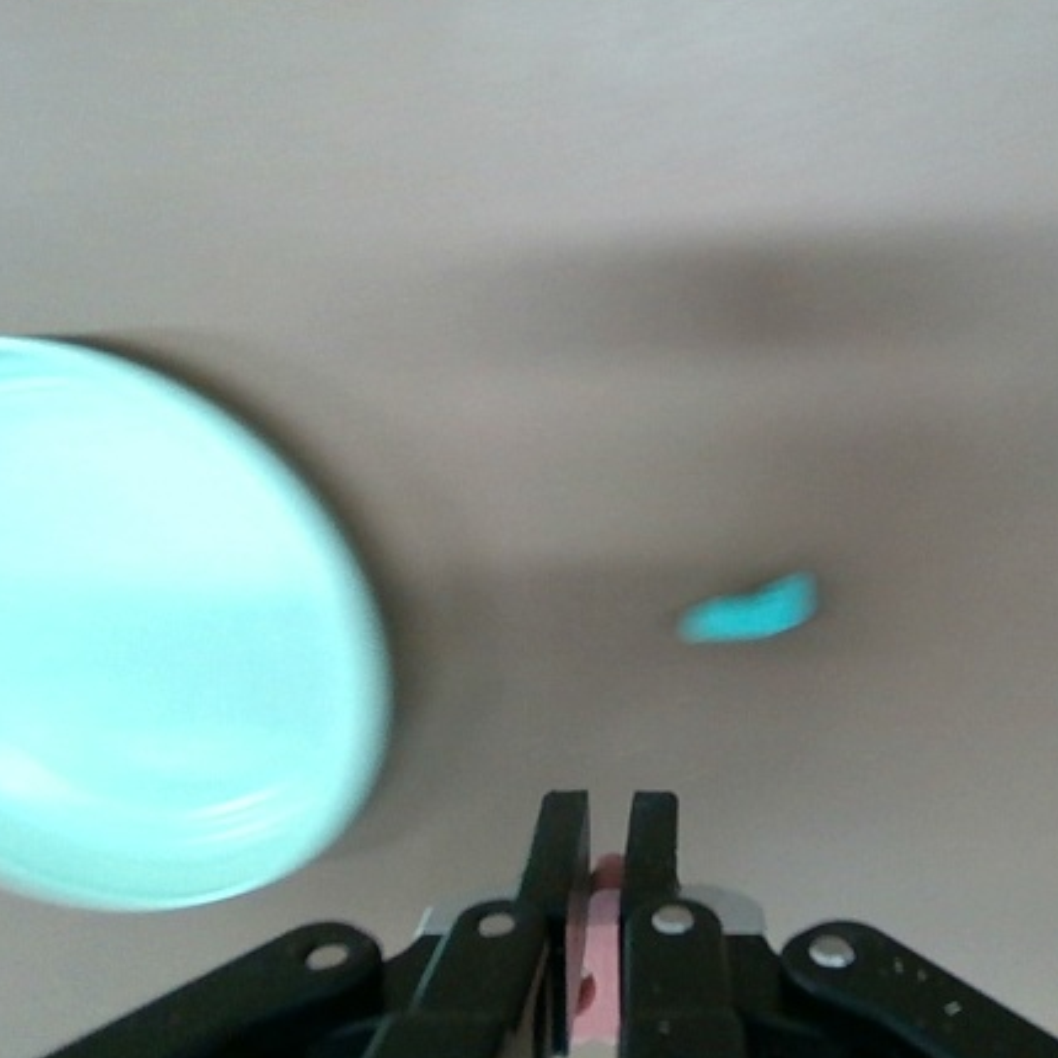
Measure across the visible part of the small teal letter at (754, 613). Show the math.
True span ~ 4.5 cm
Endpoints: (681, 636), (817, 594)
Apparent span = sqrt((817 - 681)**2 + (636 - 594)**2) = 142 px
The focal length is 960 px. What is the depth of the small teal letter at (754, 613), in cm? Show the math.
Depth = focal length * true span / apparent span = 960 * 4.5 / 142 = 30.4 cm
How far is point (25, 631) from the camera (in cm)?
31.6
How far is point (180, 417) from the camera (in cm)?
28.0
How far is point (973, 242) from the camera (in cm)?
25.2
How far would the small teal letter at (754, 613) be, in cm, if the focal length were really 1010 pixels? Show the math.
Depth = focal length * true span / apparent span = 1010 * 4.5 / 142 = 32.0 cm
